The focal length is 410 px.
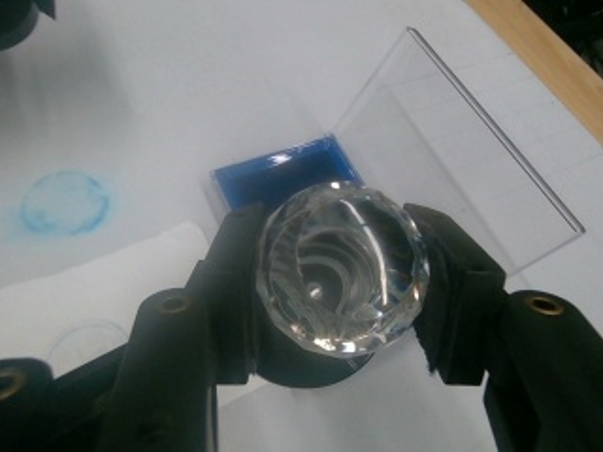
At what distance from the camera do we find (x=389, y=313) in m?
0.083

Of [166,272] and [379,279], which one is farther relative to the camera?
[166,272]

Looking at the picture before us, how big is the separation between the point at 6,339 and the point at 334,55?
29.8 centimetres

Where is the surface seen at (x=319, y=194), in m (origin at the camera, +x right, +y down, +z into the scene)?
(0.004, -0.007, 0.093)

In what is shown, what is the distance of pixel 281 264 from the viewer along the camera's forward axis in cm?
8.7

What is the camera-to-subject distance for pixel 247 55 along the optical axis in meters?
0.324

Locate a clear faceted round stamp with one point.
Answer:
(342, 270)

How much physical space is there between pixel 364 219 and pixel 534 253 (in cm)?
14.9

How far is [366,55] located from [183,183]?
19.4 centimetres

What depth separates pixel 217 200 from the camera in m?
0.258

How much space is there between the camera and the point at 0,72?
0.282 m

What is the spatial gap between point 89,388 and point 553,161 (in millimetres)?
350

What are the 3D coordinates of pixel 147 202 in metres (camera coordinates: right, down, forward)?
(-0.095, -0.015, 0.251)

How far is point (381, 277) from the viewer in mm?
87

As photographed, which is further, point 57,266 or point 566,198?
point 566,198

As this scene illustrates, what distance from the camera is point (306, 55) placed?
334 mm

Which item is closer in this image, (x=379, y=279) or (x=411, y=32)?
(x=379, y=279)

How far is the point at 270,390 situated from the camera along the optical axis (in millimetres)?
209
